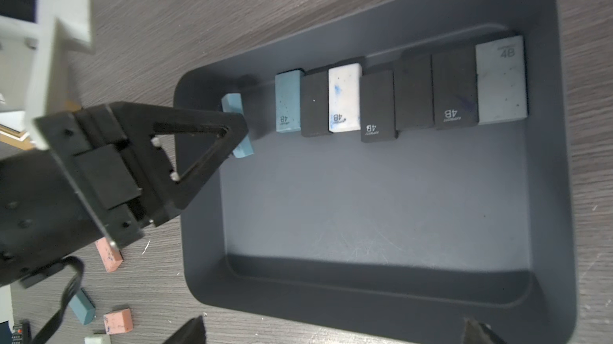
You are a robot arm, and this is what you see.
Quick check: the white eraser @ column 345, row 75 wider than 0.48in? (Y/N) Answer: Y.
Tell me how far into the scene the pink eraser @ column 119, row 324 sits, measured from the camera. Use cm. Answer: Depth: 33.8cm.
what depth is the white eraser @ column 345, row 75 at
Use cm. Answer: The camera is 19.8cm from the white eraser @ column 345, row 75.
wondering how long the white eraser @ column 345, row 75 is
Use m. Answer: 0.046m or so.
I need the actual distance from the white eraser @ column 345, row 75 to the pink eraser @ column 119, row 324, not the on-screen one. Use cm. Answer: It comes to 40.1cm.
